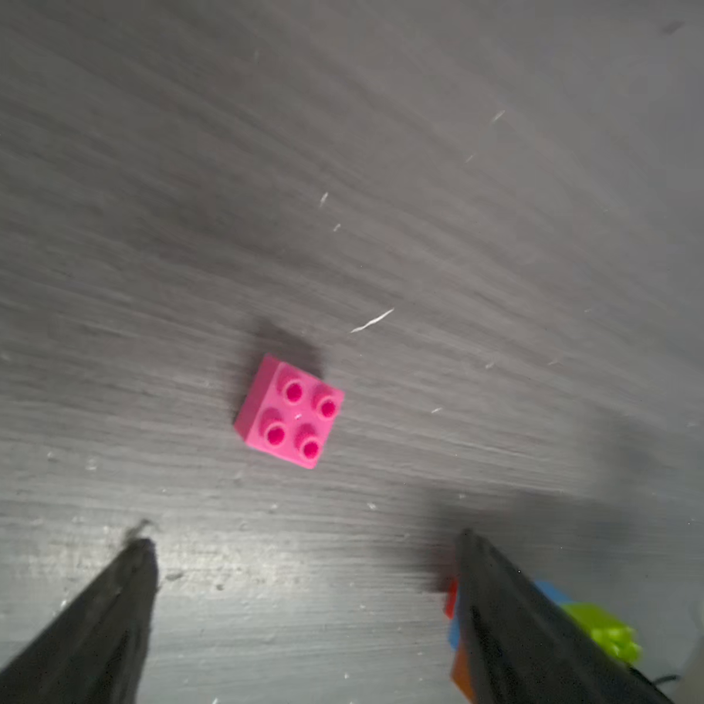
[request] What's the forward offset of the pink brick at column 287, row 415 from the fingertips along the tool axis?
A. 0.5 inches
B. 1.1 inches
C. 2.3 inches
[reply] C
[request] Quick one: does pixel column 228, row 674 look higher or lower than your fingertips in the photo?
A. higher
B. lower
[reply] B
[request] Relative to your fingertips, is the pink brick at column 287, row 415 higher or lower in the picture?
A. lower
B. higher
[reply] B
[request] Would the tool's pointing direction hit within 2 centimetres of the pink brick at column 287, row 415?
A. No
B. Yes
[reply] B
